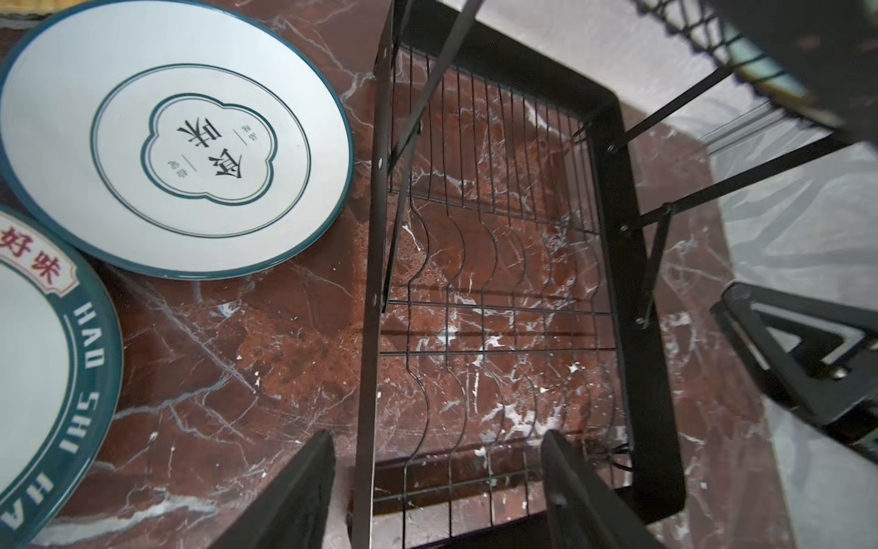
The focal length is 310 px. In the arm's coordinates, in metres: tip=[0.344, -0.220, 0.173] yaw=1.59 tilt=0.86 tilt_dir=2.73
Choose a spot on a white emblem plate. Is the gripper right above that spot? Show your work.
White emblem plate: pixel (204, 137)
Spot straight below the gripper: (362, 410)
Offset right in the picture ≈ -0.120 m
Offset up in the picture ≈ 0.180 m
Picture right, in the arm's axes = (cos(yaw), sin(yaw)) = (cos(1.59), sin(1.59)) = (-0.019, 1.000)
Picture up, in the arm's axes = (-sin(yaw), cos(yaw)) = (-1.000, -0.019)
Move = offset right · picture right + offset up · picture up = -0.120 · (-0.019, 1.000) + 0.180 · (-1.000, -0.019) = (-0.178, -0.123) m
New position = tip + move = (0.344, -0.220) + (-0.178, -0.123) = (0.166, -0.343) m
Distance to move = √((-0.178)² + (-0.123)²) = 0.216 m
Lined up (within 0.02 m)? 0.216 ≥ 0.02, so no
